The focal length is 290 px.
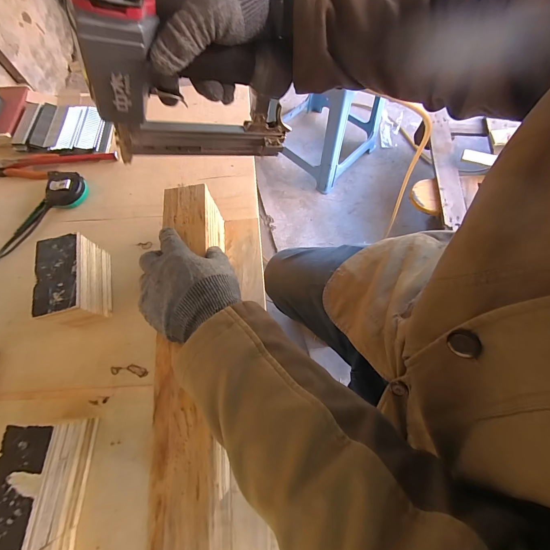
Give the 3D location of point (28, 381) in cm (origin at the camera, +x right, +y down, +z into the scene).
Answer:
(-36.7, 15.6, 44.0)

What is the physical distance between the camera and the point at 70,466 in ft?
1.206

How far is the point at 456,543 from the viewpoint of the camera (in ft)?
0.506

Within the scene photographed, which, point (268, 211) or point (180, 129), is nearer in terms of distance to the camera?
point (180, 129)

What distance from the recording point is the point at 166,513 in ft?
0.939

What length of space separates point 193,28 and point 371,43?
0.165m

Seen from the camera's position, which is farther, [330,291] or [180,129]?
[330,291]

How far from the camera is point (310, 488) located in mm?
190

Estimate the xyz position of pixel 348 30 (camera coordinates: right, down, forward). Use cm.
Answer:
(6.7, -22.6, 25.3)

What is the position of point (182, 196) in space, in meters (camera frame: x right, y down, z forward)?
(-0.132, -0.114, 0.406)

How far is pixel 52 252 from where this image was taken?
41.1 cm

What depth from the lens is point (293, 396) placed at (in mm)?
226

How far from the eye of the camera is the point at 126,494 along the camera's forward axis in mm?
397

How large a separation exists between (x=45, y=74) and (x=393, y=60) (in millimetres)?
1696

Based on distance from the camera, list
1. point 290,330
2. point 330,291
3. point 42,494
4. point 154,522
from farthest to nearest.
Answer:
point 290,330, point 330,291, point 42,494, point 154,522

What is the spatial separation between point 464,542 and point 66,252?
1.627 feet

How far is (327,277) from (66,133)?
1.941 ft

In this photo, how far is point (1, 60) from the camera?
3.424 ft

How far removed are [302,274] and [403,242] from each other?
0.654 ft

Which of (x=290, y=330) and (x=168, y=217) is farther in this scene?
(x=290, y=330)

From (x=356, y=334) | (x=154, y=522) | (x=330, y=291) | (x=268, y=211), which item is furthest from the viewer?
(x=268, y=211)

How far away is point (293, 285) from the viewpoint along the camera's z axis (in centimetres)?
61.5
